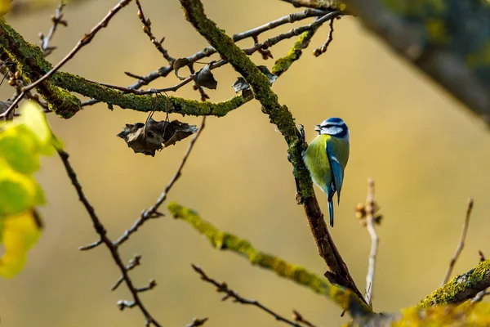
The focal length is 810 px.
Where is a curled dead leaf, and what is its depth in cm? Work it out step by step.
Pixel: (155, 135)
Edge pixels: (118, 136), (197, 129)
Size in pixels = √((197 − 118)² + (136 − 129)²) = 79 px
True size ≈ 9.3 cm
Distance from the camera = focal length × true size ÷ size in pixels = 810 × 9.3 ÷ 79 = 95.4 cm
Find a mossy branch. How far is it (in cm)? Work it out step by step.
Pixel: (269, 261)
Edge pixels: (167, 207), (370, 311)
Size in pixels = √((370 − 167)² + (311 − 207)²) = 228 px
True size ≈ 20.2 cm
Distance from the camera = focal length × true size ÷ size in pixels = 810 × 20.2 ÷ 228 = 71.8 cm
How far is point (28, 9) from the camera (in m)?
0.673
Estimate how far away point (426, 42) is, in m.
0.622
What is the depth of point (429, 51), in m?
0.623
